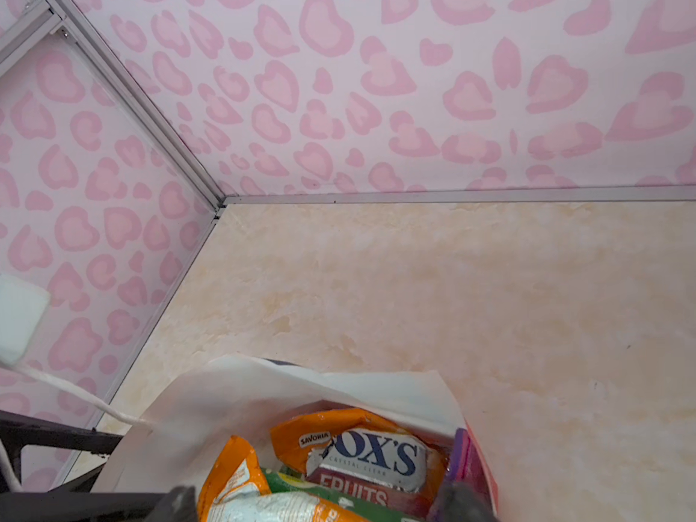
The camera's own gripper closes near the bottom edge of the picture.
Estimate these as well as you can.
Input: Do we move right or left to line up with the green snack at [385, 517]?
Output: Right.
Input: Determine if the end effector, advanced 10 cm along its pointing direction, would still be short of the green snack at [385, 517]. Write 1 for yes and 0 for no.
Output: 0
